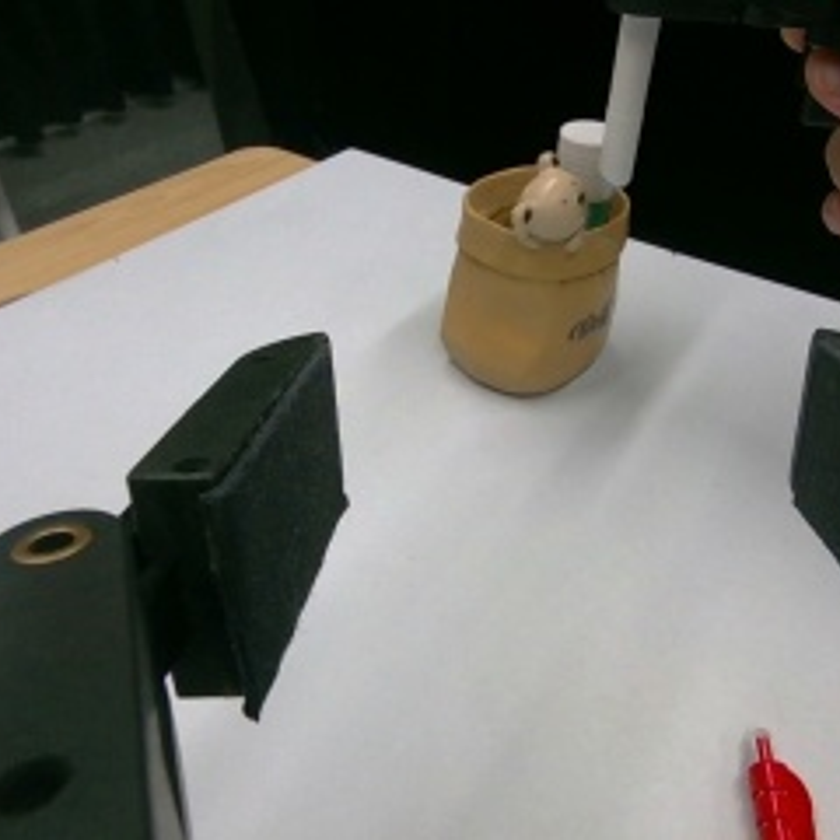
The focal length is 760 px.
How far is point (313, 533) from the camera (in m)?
0.101
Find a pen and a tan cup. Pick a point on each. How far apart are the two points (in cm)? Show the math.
Pen: pixel (778, 792), depth ≈ 20.8 cm
Tan cup: pixel (530, 295), depth ≈ 31.4 cm
Offset in the image plane ≈ 16.8 cm
Depth offset = 31.4 − 20.8 = 10.6 cm
Straight-line distance = √(offset in the image plane² + depth offset²) = √(16.8² + 10.6²) = 19.9 cm
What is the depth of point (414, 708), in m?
0.230
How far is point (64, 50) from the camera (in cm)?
205.1
